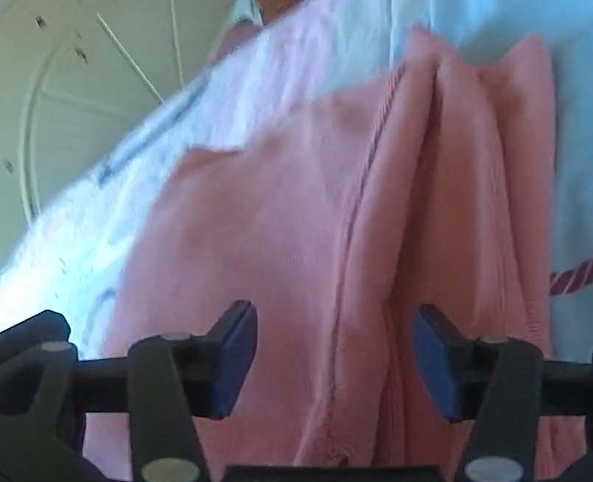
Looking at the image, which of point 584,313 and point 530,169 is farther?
point 530,169

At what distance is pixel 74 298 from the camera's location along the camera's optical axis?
1.887ft

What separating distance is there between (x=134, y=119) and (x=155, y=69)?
0.22 m

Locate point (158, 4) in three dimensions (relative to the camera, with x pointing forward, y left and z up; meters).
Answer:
(1.759, 0.496, 0.815)

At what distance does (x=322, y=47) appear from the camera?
415 millimetres

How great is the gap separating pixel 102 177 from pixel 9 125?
0.72m

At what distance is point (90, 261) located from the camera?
1.941 feet

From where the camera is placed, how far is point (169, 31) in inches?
69.25

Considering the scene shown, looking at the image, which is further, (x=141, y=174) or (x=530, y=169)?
(x=141, y=174)

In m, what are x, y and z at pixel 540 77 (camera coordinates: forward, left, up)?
(0.209, -0.103, 0.068)

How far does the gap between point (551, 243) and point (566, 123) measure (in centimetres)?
5.4

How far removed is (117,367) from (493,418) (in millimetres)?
63

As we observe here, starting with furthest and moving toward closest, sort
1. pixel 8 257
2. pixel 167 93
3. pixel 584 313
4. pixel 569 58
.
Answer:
pixel 167 93 → pixel 8 257 → pixel 569 58 → pixel 584 313

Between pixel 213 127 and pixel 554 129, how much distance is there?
1.194 ft

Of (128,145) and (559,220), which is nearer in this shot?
(559,220)

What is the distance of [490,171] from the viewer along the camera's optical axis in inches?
7.80

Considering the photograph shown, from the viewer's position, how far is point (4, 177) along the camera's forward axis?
120.8cm

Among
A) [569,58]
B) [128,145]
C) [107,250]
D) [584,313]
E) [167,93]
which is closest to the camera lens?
[584,313]

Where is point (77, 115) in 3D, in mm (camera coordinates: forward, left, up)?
(1411, 611, 335)

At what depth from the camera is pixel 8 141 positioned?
1241 mm

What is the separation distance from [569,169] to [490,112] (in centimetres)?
4.6

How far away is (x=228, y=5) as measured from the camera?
202.3cm

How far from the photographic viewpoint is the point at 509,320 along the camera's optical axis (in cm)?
16.2
